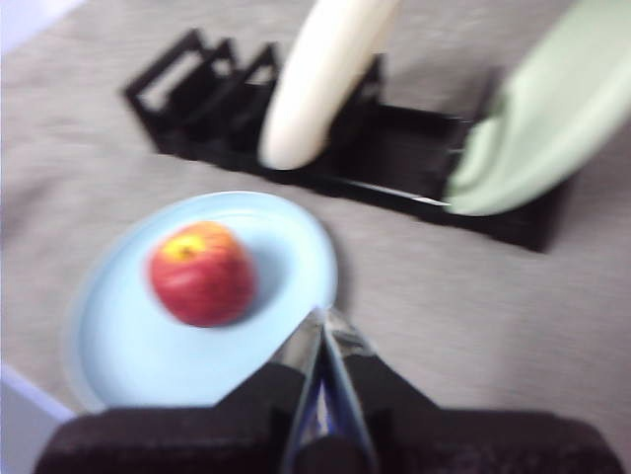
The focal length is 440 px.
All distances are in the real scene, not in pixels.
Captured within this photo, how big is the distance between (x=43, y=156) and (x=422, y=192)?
439 millimetres

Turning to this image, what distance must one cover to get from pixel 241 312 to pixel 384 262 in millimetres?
118

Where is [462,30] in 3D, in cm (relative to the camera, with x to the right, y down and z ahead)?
(16.6, -24.5, 53.2)

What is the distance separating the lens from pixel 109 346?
0.34m

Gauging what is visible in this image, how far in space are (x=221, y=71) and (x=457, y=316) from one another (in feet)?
1.17

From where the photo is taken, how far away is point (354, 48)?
0.958 feet

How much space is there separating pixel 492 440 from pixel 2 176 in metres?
0.61

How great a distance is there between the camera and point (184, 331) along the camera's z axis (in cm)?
34.2

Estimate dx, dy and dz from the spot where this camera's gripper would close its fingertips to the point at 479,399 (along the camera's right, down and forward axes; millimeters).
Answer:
(98, 77, 147)

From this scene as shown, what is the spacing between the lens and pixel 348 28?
27.7 cm

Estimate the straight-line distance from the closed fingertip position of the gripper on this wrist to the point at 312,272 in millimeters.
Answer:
212

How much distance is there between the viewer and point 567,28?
13.44 inches

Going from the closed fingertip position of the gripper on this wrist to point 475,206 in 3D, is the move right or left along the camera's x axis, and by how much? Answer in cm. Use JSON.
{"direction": "right", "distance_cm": 9.8}

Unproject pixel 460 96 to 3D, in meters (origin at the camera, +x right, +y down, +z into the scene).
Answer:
(0.142, -0.144, 0.460)

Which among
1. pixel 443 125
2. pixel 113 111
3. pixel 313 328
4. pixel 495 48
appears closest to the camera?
pixel 313 328

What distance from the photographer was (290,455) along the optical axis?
0.07 m

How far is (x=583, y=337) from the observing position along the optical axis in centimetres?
29.2

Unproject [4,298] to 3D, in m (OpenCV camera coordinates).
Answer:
(-0.286, 0.057, 0.399)

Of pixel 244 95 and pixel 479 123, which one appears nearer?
pixel 479 123

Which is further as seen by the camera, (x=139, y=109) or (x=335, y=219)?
(x=139, y=109)

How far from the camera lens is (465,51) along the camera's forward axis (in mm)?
504

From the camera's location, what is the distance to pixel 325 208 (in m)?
0.40

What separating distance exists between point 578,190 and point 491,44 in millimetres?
227

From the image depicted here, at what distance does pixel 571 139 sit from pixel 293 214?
0.22 metres

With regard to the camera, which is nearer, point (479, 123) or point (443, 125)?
point (479, 123)

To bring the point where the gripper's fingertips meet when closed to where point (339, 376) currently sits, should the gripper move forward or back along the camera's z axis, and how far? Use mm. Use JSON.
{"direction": "back", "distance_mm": 40}

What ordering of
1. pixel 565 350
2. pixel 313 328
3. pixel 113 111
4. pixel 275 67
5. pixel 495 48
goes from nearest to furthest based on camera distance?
pixel 313 328, pixel 565 350, pixel 275 67, pixel 495 48, pixel 113 111
